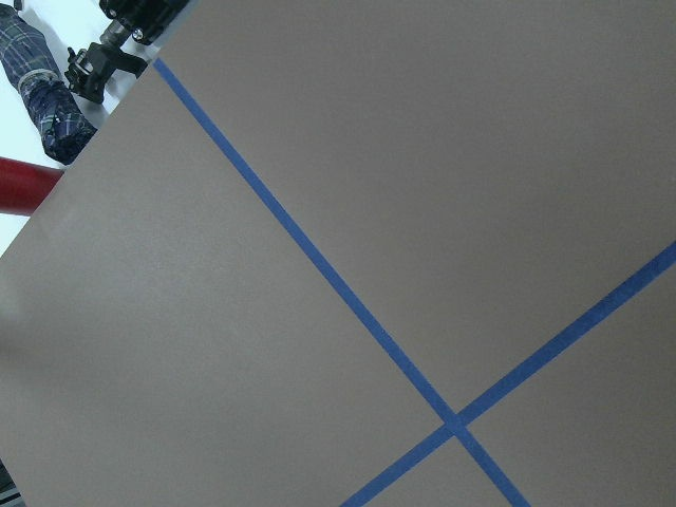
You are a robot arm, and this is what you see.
Question: how far away is the spot at (87,108) from the camera in this shot
Answer in centimetres.
Answer: 58.2

Question: How much further from the lens than the spot at (459,475) is the spot at (47,286)? Answer in centimetres.
Answer: 14.1

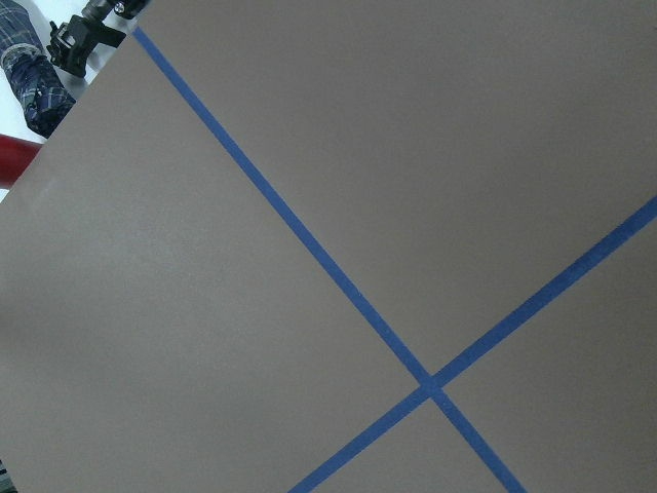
Question: how far away is the spot at (18,97) from the camera in this shot
Answer in centimetres.
Answer: 54.7

Question: How much further from the lens than the spot at (641,28) is the spot at (106,273)? Answer in centimetres.
Answer: 14.4

